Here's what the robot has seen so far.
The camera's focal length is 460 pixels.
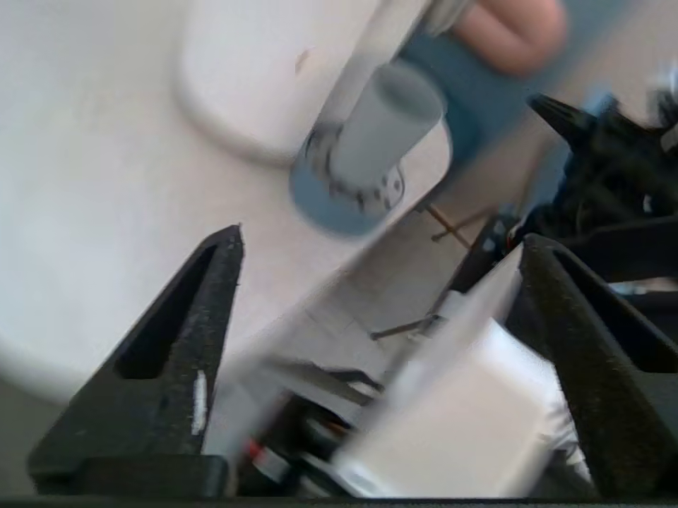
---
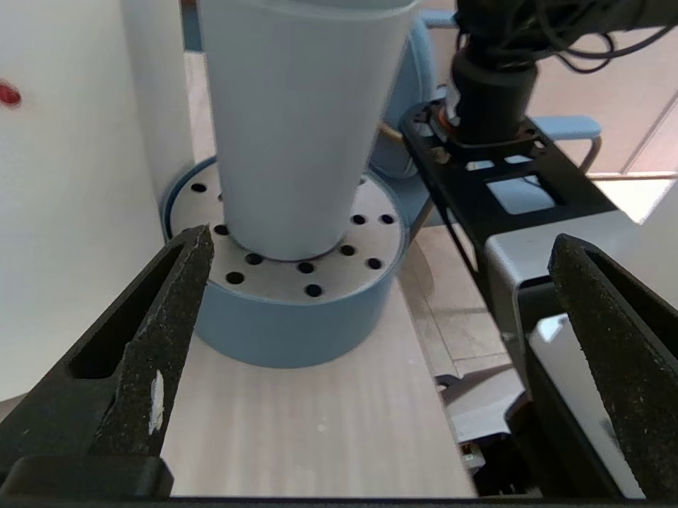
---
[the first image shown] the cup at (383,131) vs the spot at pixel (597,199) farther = spot at pixel (597,199)
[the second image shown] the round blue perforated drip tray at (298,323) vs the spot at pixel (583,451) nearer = round blue perforated drip tray at (298,323)
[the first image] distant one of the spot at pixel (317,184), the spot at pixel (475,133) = spot at pixel (475,133)
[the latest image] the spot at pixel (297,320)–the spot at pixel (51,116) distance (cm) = 11.9
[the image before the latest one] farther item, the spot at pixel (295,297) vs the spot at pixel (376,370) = spot at pixel (376,370)
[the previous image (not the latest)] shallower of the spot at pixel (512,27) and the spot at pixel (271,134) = spot at pixel (271,134)
